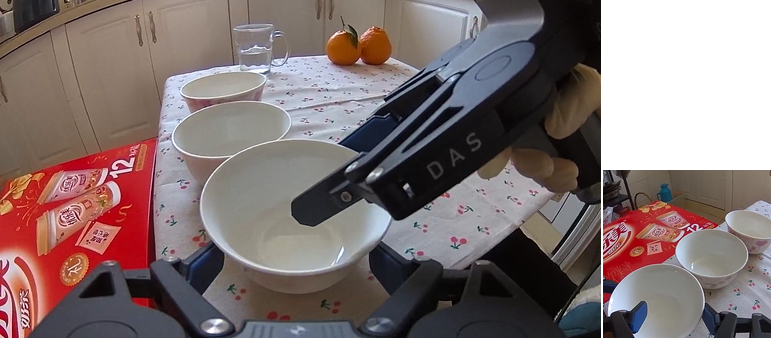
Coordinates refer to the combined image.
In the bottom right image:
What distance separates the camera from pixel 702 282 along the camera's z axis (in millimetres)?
200

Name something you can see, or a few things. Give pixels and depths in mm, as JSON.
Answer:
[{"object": "box", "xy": [619, 245], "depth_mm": 388}]

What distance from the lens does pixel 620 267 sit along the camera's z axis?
321 mm

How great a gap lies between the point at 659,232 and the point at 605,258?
167 mm

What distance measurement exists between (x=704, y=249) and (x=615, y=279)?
7.81 inches

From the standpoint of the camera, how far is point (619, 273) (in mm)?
306

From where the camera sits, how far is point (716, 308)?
201 millimetres

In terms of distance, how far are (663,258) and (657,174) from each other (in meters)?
1.578

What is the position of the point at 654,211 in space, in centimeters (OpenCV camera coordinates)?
(-11.6, -15.7, 51.7)

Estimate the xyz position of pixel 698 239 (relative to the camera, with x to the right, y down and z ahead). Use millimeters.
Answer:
(21, -26, 258)

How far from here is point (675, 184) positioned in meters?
1.718

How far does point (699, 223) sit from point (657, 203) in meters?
0.241

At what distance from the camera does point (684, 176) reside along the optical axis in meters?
1.544

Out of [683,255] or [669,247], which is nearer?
[683,255]

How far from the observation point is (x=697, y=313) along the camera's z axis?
0.129 metres

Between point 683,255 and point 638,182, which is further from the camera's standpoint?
point 638,182

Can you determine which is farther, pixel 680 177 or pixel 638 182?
pixel 680 177

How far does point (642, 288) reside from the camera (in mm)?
163
